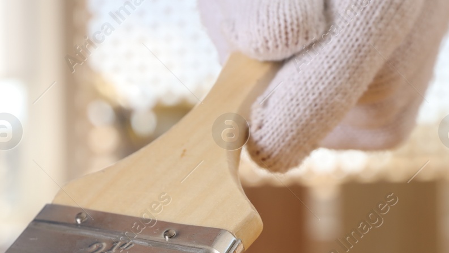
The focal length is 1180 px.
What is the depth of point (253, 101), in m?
0.377
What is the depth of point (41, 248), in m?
0.342
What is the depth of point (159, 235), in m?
0.329
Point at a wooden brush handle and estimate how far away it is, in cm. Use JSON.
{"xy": [185, 165], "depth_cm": 35.2}
